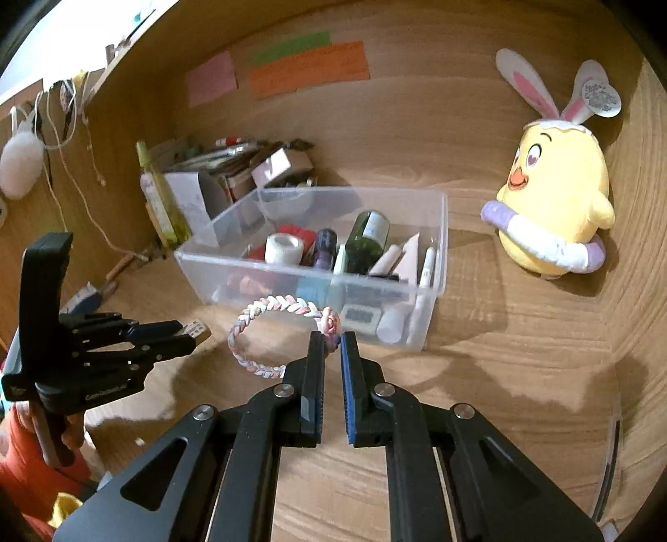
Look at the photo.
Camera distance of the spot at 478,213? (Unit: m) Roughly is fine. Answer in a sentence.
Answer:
The camera sees the spot at 478,213 at a depth of 0.34 metres.
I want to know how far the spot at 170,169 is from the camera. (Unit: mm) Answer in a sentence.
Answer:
In camera coordinates, the spot at 170,169 has a depth of 385 millimetres.
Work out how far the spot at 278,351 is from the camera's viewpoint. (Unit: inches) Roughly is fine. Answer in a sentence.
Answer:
The spot at 278,351 sits 9 inches from the camera.
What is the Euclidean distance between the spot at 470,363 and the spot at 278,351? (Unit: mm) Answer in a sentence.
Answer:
A straight line from the spot at 470,363 to the spot at 278,351 would be 168 millimetres long.
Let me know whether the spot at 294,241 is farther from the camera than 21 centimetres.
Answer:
Yes.
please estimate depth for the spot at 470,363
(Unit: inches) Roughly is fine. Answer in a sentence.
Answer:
Seen from the camera, the spot at 470,363 lies at a depth of 7 inches.
